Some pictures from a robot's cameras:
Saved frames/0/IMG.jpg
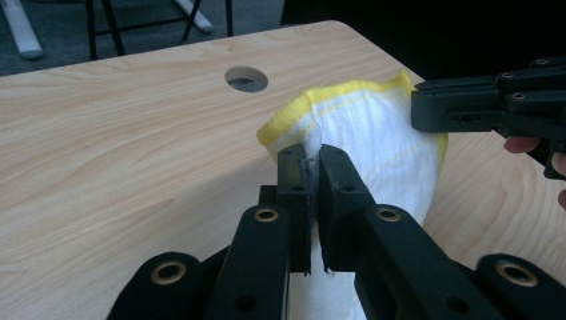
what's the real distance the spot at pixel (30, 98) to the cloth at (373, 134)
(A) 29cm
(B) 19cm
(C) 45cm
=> (A)
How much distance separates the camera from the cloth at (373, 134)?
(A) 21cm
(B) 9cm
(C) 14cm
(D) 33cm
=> (C)
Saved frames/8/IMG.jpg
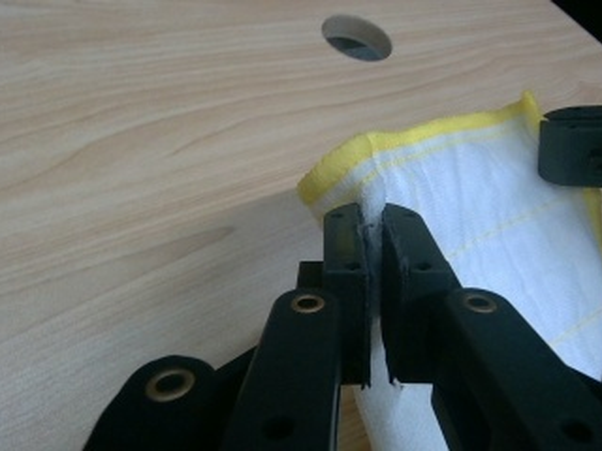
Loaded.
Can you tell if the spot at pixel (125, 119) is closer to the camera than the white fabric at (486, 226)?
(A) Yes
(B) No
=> (B)
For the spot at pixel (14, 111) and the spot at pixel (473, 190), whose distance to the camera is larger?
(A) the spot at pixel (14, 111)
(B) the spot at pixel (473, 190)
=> (A)
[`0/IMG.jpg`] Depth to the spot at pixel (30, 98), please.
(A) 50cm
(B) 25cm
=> (B)
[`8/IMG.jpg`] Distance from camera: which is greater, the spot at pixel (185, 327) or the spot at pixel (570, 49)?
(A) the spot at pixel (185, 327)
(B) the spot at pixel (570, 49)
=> (B)
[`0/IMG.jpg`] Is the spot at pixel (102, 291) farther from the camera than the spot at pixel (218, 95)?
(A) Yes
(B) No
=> (B)
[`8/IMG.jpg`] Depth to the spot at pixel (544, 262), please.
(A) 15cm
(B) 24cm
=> (A)
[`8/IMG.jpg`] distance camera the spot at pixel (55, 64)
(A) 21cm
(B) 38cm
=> (A)
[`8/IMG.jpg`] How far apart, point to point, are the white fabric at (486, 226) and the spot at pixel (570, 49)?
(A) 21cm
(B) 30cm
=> (B)
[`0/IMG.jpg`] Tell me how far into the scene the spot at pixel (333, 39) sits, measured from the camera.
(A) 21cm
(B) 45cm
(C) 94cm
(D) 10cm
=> (B)
